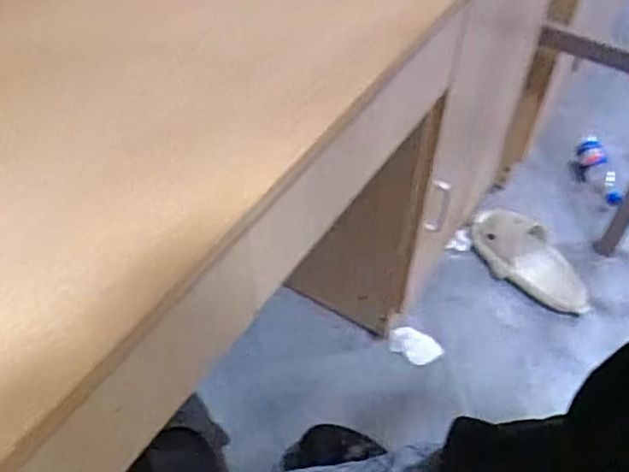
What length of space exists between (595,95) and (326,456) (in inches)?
39.36

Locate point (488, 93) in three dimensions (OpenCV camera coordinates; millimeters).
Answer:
(284, -233, 1071)

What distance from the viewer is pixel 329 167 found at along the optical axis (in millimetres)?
601

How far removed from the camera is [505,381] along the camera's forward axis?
1.133 metres

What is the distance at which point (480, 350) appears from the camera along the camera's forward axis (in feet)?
3.805

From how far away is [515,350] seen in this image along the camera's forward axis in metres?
1.171

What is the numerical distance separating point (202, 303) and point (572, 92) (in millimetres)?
1219

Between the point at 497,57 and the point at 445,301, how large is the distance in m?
0.433

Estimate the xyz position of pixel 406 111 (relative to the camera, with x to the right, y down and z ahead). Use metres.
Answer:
(0.092, -0.125, 0.658)

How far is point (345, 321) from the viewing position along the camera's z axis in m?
1.167

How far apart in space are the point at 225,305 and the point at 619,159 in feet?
3.724

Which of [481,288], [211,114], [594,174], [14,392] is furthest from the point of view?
[594,174]

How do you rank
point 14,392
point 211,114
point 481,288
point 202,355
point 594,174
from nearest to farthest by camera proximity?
point 14,392, point 202,355, point 211,114, point 481,288, point 594,174

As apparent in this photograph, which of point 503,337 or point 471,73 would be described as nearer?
point 471,73

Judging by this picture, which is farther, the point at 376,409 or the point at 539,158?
the point at 539,158

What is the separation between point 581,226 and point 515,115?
266mm

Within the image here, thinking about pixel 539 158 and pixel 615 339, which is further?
pixel 539 158

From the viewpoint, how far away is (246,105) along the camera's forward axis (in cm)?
61.3

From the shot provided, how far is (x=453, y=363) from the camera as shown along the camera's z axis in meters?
1.147

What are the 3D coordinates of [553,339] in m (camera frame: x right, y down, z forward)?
(0.432, 0.188, 1.184)

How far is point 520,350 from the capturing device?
1.171 m

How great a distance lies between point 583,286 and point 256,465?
680mm

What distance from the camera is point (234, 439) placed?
1058 mm
